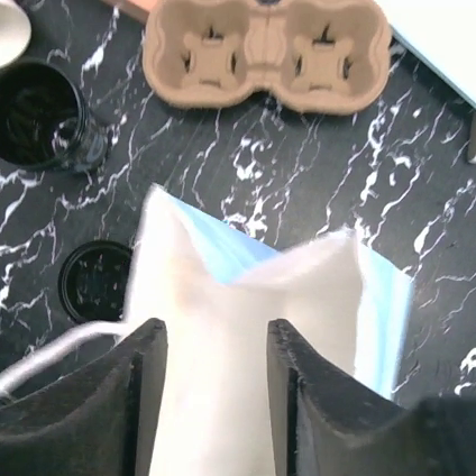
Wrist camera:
Compared with the spot now at the image centre, does the dark cup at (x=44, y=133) slip out of the picture later or earlier when the camera turns left?
Later
If this photo were printed mirror-reversed across a two-page spread, which page would the dark cup be on, left or right?
Right
